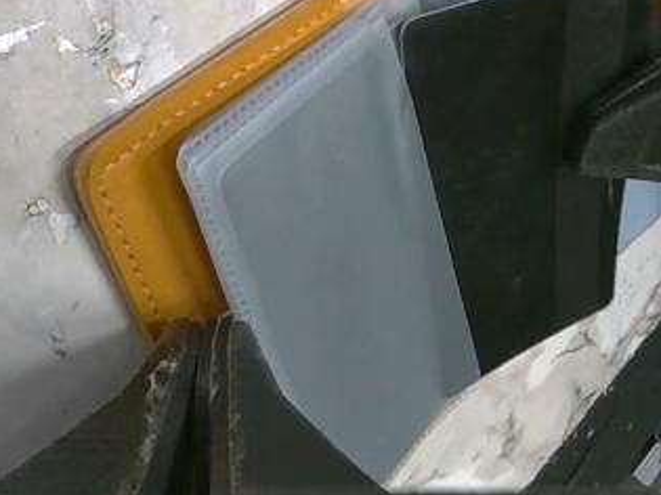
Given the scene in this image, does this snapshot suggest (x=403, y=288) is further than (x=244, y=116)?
Yes

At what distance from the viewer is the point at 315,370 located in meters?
0.165

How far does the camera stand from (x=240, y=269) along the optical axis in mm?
146

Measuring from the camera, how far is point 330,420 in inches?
6.74

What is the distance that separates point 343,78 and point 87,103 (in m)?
0.046

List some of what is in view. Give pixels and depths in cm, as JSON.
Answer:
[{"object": "black credit card", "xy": [519, 154], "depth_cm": 18.8}]

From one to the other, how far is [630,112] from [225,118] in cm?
8.7

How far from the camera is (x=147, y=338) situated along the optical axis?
0.478 feet

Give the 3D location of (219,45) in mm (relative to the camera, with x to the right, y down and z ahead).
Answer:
(-18, -32, 144)

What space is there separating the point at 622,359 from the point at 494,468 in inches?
2.46

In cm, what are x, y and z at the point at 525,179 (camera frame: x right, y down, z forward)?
(4.0, -1.4, 19.2)

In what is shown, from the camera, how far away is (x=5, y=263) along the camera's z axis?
126 mm

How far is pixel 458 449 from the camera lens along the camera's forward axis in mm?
225

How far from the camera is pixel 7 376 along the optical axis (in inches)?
5.16

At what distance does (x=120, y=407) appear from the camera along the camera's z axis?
10.1 cm

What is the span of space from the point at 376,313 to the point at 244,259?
0.123ft

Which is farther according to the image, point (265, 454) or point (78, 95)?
point (78, 95)

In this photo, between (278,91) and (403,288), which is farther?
(403,288)
